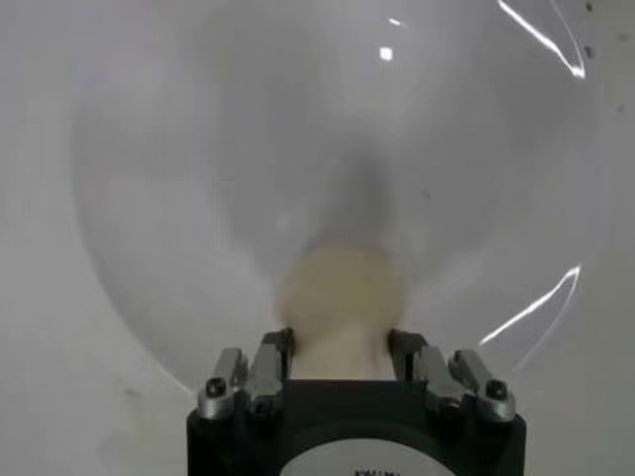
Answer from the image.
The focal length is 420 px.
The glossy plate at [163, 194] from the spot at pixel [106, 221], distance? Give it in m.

Close to 0.037 meters.

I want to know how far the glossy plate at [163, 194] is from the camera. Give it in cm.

25.3 centimeters.

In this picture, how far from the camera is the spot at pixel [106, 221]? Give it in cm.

Looks like 25.2 centimeters.

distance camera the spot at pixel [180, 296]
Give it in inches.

It's roughly 10.2 inches from the lens.

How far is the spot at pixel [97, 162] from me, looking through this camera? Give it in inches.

It's about 9.6 inches away.

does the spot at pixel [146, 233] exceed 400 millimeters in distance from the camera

no

